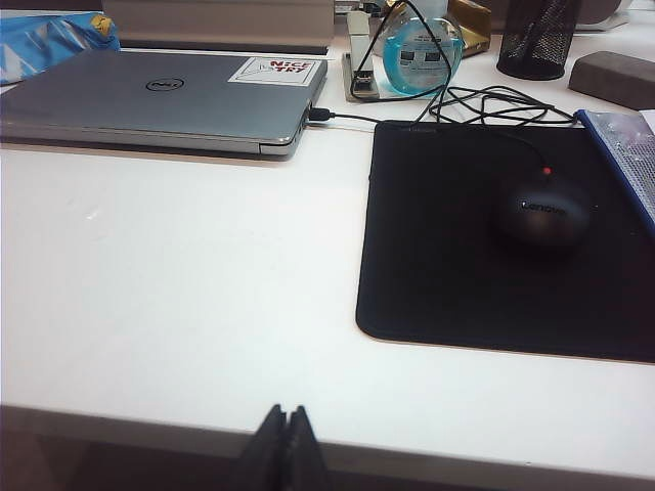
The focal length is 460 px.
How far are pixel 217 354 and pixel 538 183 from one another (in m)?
0.238

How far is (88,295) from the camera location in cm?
28.4

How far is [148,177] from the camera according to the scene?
392 mm

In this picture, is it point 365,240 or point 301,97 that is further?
point 301,97

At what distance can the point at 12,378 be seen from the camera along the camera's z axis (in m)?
0.237

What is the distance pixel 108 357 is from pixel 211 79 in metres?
0.367

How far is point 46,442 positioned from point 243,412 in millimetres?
104

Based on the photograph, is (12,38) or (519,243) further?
(12,38)

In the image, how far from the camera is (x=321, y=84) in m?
0.545

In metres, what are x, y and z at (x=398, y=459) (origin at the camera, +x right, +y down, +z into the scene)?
(0.029, 0.096, 0.208)

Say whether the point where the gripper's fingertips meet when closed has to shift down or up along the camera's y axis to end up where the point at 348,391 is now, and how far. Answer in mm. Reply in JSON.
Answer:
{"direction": "down", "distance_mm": 35}

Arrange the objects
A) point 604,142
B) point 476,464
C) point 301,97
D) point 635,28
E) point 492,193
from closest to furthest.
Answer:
point 476,464 < point 492,193 < point 604,142 < point 301,97 < point 635,28

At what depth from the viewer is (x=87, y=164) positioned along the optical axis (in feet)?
1.352

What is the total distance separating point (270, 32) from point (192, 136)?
0.398 m

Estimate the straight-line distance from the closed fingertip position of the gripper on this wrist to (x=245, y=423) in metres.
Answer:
0.133

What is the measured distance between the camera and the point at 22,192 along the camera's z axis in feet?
1.234

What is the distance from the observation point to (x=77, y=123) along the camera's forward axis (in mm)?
430

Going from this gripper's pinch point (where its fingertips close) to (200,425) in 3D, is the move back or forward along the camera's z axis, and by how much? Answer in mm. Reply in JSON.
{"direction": "forward", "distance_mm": 121}

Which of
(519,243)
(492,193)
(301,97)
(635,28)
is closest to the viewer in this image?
(519,243)

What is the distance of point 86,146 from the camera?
437mm

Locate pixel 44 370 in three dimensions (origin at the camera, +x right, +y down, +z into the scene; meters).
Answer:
(-0.149, 0.065, 0.241)

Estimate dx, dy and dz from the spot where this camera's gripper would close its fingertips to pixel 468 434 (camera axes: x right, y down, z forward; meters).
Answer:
(0.070, 0.049, 0.116)

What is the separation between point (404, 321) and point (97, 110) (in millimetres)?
370

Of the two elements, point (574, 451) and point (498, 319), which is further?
point (498, 319)

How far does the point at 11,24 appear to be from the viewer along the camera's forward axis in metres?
0.635

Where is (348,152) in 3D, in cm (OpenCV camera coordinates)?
(1.4, -8.4, 42.6)

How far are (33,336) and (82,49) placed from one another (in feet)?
1.639
